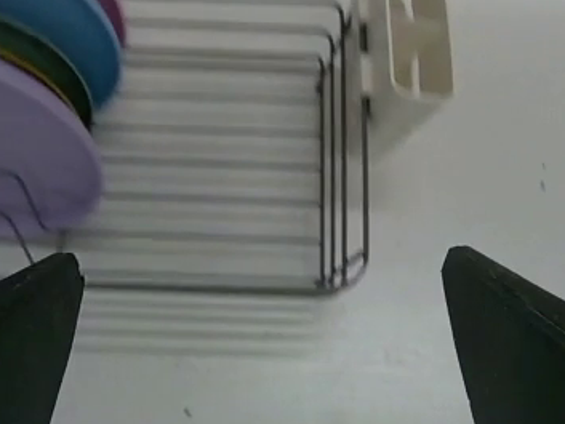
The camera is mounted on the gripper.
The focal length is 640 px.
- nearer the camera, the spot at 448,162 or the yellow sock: Not in this picture.
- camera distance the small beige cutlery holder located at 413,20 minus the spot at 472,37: -0.146m.
